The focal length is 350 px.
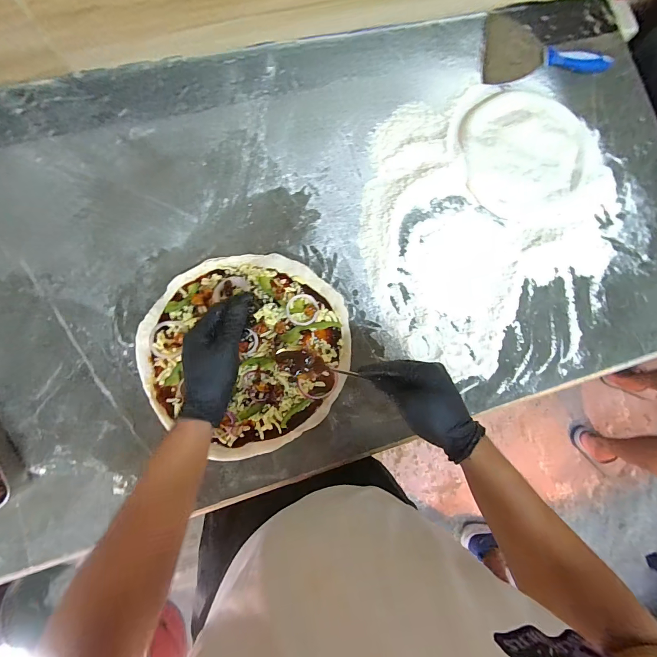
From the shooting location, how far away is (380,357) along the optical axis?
549mm

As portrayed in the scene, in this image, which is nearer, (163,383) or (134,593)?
(134,593)

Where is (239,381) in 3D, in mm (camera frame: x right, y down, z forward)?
(-132, 78, 514)

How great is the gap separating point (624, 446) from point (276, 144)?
1.66 m

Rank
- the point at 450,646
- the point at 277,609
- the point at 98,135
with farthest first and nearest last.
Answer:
the point at 98,135, the point at 277,609, the point at 450,646

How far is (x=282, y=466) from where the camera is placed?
500mm

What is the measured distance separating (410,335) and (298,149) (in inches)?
14.13

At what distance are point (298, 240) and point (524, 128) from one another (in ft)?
1.44

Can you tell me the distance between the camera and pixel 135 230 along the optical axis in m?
0.53

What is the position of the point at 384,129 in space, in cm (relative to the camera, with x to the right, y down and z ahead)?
(9.5, -34.1, 59.5)

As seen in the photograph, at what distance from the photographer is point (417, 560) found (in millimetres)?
315

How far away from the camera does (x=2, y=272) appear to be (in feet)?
1.67

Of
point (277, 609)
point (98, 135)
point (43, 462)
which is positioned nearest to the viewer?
point (277, 609)

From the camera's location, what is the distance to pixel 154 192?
0.55 metres

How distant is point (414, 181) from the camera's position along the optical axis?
568 millimetres

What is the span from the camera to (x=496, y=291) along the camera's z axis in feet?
1.88

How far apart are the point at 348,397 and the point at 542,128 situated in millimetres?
585

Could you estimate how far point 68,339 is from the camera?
0.50m

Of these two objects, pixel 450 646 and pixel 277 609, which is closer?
pixel 450 646

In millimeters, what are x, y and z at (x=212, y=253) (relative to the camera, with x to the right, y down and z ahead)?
(-181, -117, 539)

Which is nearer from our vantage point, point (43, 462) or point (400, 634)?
point (400, 634)

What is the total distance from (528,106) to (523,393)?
513 millimetres

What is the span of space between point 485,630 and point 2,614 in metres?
1.27
